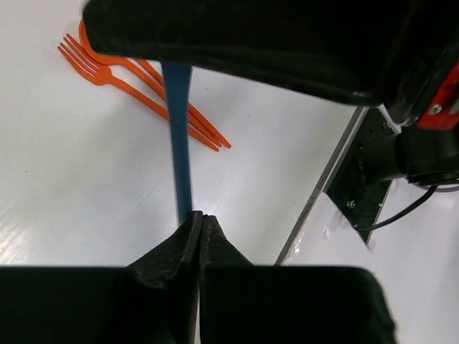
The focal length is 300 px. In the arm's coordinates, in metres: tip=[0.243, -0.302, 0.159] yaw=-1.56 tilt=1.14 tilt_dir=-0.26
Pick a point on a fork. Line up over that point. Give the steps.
Fork: pixel (95, 73)
Spot straight below the gripper: (126, 230)
Error right in the picture ≈ -0.039 m
Error up in the picture ≈ 0.141 m
Picture right, in the arm's axes = (cos(yaw), sin(yaw)) = (cos(-1.56), sin(-1.56)) = (0.011, -1.000)
Picture up, in the arm's axes = (-sin(yaw), cos(yaw)) = (1.000, 0.011)
Move = error right × picture right + error up × picture up = -0.039 × (0.011, -1.000) + 0.141 × (1.000, 0.011) = (0.141, 0.041) m
New position = tip + move = (0.243, -0.302) + (0.141, 0.041) = (0.384, -0.261) m
Length of the move = √(0.141² + 0.041²) = 0.147 m
Already lined up (within 0.02 m)? 0.147 ≥ 0.02, so no
